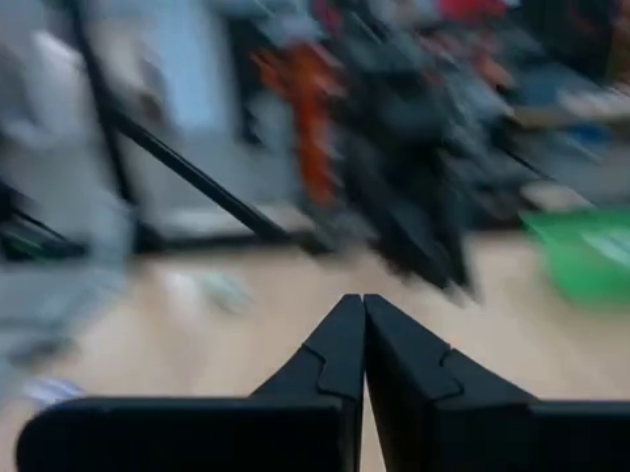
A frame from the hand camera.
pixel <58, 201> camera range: 83 centimeters
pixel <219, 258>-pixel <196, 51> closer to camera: pixel <219, 258>
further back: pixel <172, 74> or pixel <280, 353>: pixel <172, 74>
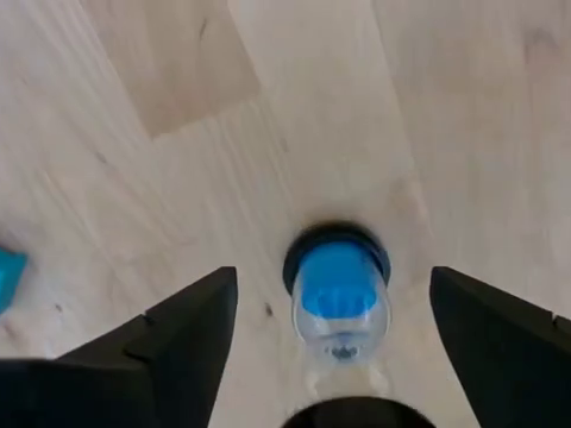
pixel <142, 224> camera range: 17 centimeters
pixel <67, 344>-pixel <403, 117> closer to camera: pixel <403, 117>
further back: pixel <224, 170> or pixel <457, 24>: pixel <224, 170>
